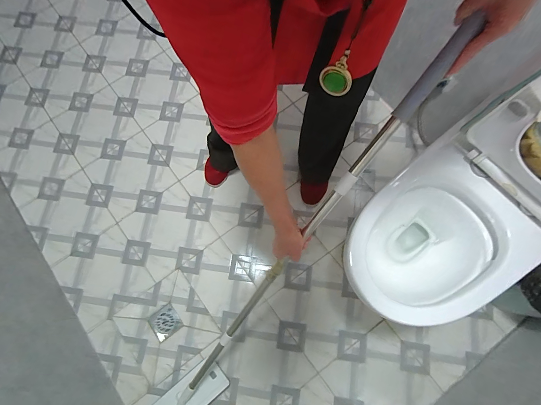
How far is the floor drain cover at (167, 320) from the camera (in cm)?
96.1
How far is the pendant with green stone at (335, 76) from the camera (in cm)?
28.1
